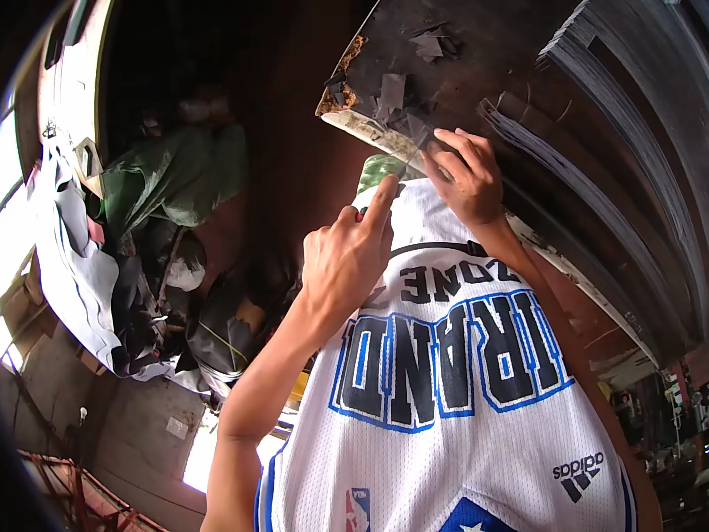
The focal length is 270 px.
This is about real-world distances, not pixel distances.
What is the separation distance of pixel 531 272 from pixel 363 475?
0.985 feet

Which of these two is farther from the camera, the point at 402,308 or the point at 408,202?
the point at 408,202

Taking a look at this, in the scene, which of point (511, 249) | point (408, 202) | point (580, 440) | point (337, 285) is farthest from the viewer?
point (408, 202)

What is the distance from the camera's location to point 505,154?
0.31 meters

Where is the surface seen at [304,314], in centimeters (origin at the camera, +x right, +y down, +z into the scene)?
(-4.8, 4.6, 25.7)

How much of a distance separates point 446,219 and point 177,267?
2106 millimetres

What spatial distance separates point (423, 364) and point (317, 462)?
4.57 inches

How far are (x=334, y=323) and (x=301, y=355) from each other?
50mm

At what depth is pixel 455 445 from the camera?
0.13m

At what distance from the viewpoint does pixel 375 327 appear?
0.24 meters

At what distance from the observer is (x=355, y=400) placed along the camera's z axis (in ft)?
0.59

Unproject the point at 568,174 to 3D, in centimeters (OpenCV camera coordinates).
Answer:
(29.2, -13.0, 27.6)

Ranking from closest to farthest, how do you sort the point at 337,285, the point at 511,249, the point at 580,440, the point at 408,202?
the point at 580,440 < the point at 337,285 < the point at 511,249 < the point at 408,202

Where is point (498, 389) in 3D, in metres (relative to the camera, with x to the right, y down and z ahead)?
(0.097, 0.087, 0.156)

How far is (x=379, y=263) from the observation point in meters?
0.26

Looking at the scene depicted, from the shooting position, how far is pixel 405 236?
388 mm

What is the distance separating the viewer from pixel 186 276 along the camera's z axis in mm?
1884

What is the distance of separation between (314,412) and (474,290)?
0.18 metres

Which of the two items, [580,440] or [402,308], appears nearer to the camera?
[580,440]

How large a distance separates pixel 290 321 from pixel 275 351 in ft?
0.12

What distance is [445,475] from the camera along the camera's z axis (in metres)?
0.12

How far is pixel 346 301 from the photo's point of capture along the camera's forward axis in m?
0.25
